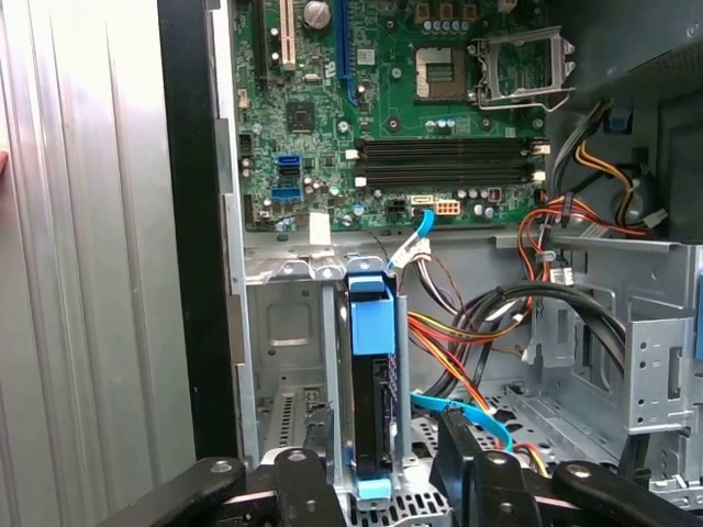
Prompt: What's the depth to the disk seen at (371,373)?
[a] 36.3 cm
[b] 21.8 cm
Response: b

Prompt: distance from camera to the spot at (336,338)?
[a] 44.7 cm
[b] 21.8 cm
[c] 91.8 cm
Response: b

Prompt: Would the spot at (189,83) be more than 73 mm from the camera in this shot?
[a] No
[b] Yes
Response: b

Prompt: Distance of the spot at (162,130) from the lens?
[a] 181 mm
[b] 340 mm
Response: b

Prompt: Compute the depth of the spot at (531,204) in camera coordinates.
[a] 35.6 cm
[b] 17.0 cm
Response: a

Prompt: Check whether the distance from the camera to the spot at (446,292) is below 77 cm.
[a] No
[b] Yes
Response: b

